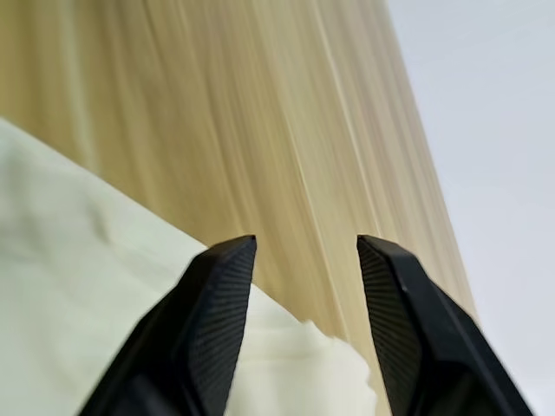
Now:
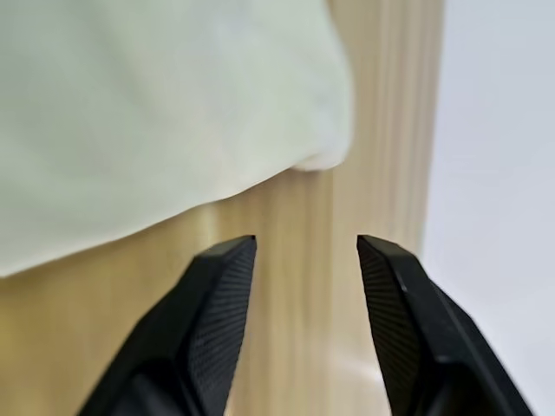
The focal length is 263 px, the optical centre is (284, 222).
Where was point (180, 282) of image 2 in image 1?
on the gripper
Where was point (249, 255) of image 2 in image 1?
on the gripper
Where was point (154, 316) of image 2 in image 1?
on the gripper
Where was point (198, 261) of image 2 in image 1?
on the gripper
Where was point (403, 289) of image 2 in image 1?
on the gripper
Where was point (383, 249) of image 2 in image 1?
on the gripper
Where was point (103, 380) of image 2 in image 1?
on the gripper
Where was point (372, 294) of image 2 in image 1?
on the gripper
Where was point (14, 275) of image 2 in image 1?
out of view
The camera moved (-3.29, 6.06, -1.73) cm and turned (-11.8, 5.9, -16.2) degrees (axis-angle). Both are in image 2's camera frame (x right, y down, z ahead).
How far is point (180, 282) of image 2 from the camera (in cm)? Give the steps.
In image 1: it moves with the camera, so can't triangulate
Estimated depth ≈ 6.6 cm
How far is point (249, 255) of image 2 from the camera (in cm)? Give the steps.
In image 1: it moves with the camera, so can't triangulate
Estimated depth ≈ 9.4 cm
